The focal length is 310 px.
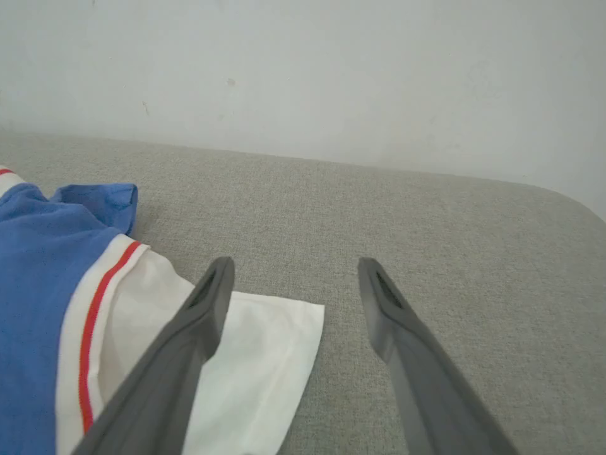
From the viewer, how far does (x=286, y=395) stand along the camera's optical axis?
16.5 cm

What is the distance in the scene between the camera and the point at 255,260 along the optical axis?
232mm

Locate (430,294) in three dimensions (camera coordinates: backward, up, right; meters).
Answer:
(-0.230, -0.049, 0.093)

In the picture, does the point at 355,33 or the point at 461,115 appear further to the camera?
the point at 461,115

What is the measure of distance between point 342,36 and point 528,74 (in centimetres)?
22.8

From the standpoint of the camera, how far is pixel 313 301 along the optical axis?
211 mm

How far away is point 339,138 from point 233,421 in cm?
38.2

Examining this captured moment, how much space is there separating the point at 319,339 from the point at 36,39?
502 millimetres

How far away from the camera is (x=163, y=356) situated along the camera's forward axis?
70mm

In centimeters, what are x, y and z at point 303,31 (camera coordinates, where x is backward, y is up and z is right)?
(-35.3, 22.4, 0.0)

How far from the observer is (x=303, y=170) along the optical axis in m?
0.35

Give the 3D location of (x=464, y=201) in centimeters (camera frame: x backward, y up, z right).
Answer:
(-33.5, 2.7, 17.3)

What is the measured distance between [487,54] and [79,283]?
0.44 metres

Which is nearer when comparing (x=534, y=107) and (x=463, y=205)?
(x=463, y=205)

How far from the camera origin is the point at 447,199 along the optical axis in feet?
1.10

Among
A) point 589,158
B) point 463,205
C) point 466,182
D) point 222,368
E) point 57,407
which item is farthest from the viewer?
point 589,158

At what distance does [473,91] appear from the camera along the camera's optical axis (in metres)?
0.39

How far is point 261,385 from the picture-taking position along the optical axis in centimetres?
16.8

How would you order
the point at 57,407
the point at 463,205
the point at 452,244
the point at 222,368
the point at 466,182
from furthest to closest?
the point at 466,182 > the point at 463,205 > the point at 452,244 > the point at 222,368 > the point at 57,407

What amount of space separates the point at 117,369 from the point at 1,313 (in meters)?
0.06

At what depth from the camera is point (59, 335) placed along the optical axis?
0.453ft

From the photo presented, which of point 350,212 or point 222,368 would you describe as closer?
point 222,368

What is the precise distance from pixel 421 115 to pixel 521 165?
179mm
